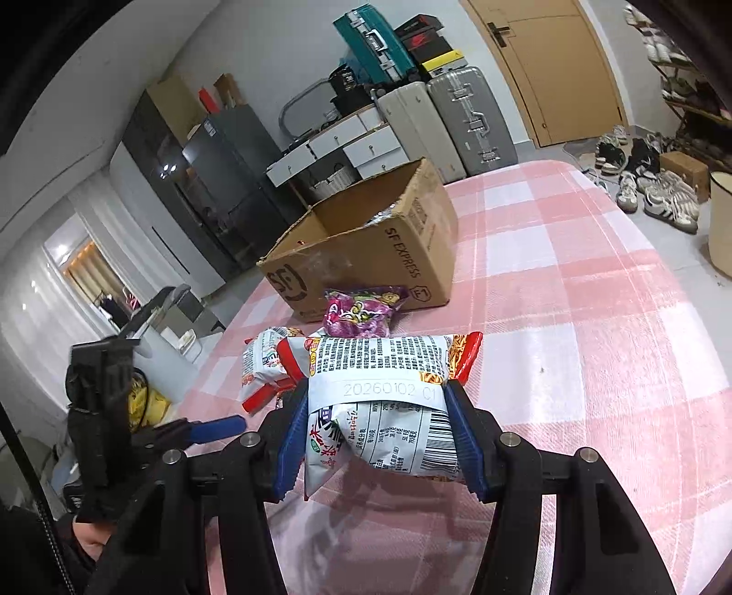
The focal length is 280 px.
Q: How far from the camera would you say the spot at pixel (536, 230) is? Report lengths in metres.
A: Approximately 0.305 m.
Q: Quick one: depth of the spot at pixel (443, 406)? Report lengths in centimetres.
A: Approximately 10.6 cm.
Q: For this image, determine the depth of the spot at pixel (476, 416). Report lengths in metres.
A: Approximately 0.088 m.
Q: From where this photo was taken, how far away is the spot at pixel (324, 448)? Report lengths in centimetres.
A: Approximately 10.2 cm.
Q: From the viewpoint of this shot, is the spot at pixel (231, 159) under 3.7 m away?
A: Yep.
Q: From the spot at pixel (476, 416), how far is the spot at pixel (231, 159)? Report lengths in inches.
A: Approximately 109.9 in.
